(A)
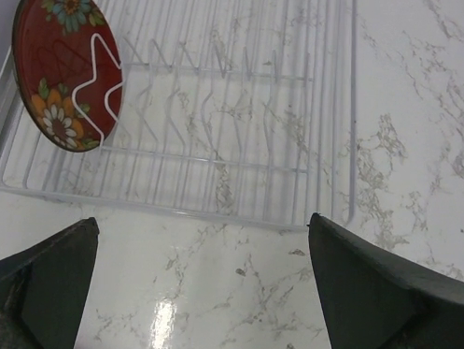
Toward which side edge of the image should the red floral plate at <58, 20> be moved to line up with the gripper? right
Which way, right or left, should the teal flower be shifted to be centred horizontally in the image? right
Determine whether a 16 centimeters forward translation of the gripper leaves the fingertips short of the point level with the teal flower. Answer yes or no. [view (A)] yes
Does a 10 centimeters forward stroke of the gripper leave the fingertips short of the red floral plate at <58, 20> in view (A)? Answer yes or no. yes
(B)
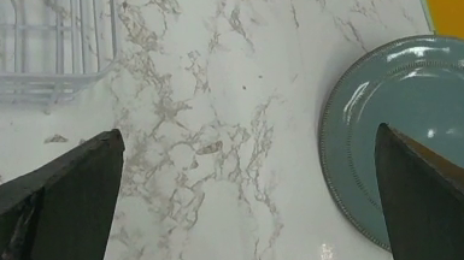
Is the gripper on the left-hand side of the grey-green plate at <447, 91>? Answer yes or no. yes
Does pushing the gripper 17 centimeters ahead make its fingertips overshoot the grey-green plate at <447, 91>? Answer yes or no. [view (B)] no
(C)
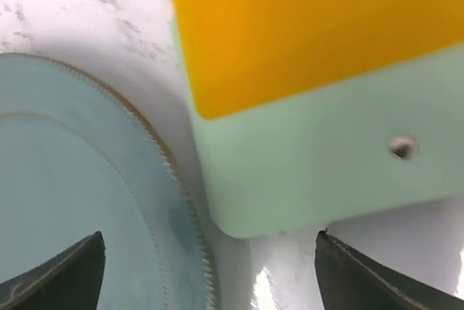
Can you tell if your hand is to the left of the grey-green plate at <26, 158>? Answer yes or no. no
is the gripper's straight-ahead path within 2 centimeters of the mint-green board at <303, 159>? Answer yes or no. no
